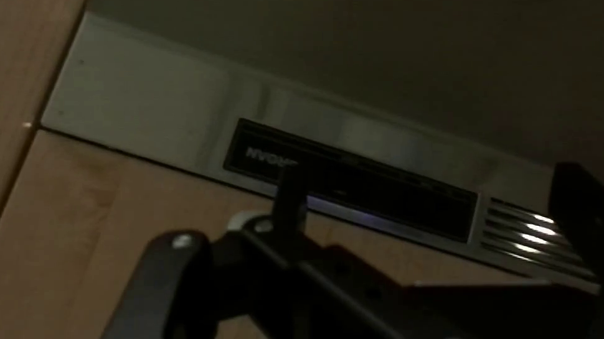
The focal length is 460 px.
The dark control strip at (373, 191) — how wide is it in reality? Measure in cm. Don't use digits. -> three centimetres
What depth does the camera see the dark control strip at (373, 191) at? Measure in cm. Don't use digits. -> twenty-seven centimetres
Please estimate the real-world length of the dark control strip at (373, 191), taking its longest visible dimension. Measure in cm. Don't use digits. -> fifteen centimetres
